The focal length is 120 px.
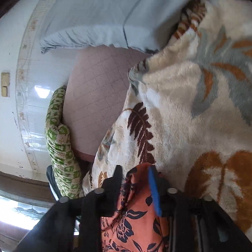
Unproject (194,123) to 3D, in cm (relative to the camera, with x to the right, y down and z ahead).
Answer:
(8.1, -0.5, 12.7)

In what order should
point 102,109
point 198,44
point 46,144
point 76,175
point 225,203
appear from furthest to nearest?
point 76,175, point 46,144, point 102,109, point 198,44, point 225,203

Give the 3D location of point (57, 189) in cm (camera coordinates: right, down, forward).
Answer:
(-44.1, 38.4, 58.0)

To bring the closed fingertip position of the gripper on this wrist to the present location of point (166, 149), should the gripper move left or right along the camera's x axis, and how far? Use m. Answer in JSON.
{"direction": "right", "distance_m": 0.050}

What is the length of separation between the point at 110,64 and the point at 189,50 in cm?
19.9

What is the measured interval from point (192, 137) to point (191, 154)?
21 mm

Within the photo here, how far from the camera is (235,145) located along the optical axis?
77mm

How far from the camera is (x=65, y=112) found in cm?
41.4

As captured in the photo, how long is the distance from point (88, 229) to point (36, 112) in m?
0.83

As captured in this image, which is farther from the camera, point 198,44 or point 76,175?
point 76,175

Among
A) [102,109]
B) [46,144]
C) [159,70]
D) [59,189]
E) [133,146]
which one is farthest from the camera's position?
[59,189]

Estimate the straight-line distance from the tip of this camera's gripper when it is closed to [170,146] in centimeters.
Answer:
6.8

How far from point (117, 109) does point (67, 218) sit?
323 millimetres

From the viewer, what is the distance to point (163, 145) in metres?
0.17

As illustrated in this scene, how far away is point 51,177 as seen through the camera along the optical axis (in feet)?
2.06

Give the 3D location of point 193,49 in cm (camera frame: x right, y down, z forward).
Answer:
(9.0, -10.9, 12.0)

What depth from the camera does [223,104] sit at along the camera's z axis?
0.10 m

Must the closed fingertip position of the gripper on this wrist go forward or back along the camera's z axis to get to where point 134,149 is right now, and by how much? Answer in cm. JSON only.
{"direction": "forward", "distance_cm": 10.5}

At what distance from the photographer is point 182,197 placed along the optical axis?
2.48 inches

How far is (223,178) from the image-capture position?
83 millimetres

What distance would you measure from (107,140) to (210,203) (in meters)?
0.32

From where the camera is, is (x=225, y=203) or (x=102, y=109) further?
(x=102, y=109)

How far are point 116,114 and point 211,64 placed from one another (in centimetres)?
29.9

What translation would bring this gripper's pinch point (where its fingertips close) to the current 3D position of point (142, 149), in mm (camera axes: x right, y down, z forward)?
(20, -4, 89)

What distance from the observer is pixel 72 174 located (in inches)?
18.00

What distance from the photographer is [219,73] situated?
0.285 feet
